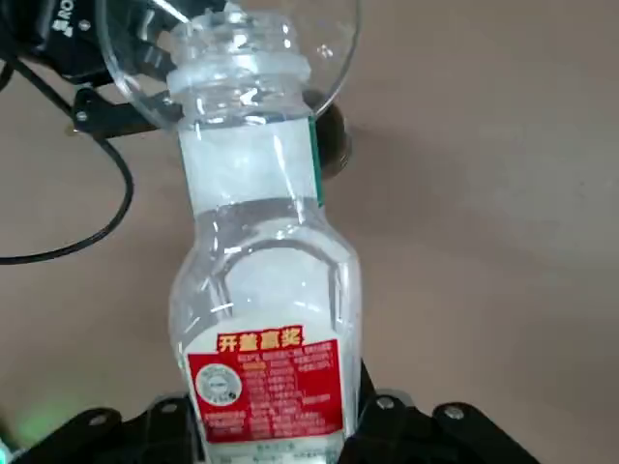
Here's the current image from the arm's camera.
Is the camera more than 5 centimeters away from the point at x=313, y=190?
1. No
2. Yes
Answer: 2. Yes
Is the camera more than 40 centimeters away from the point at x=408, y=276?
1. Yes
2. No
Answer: 1. Yes
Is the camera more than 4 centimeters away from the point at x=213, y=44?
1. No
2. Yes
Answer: 2. Yes
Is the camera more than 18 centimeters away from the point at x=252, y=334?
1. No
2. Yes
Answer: 1. No
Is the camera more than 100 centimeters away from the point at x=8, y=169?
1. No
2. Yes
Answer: 1. No
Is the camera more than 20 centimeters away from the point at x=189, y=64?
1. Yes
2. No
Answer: 2. No
